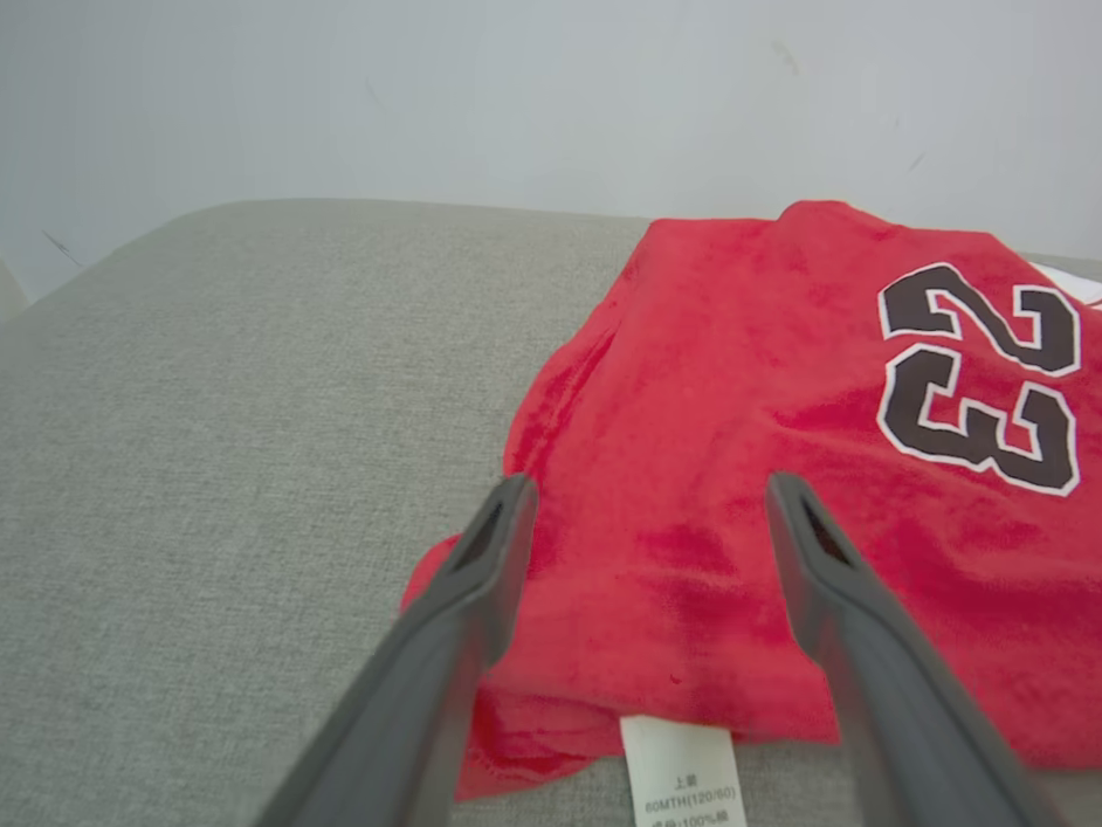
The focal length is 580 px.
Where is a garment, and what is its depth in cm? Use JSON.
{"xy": [939, 468], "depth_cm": 19.2}
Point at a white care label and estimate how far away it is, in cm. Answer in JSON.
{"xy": [684, 777], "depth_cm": 13.8}
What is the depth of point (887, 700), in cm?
6.3
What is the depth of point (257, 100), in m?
0.64
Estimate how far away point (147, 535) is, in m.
0.18
